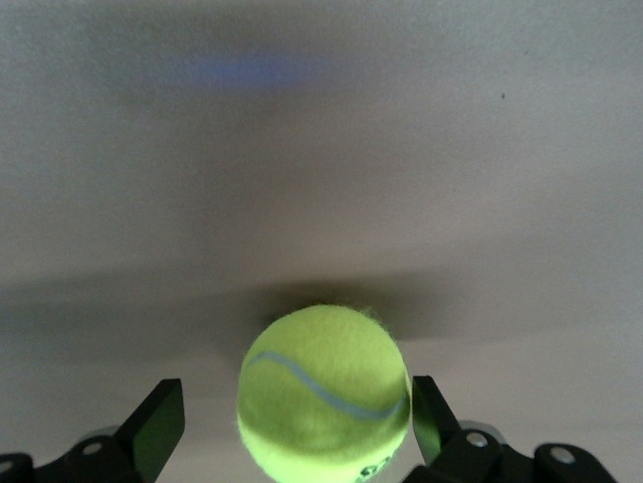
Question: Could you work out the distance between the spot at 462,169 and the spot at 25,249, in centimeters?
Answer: 17.1

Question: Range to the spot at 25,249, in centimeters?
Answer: 15.4

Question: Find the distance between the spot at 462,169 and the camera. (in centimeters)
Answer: 13.8

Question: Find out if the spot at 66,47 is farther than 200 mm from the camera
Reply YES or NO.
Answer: NO

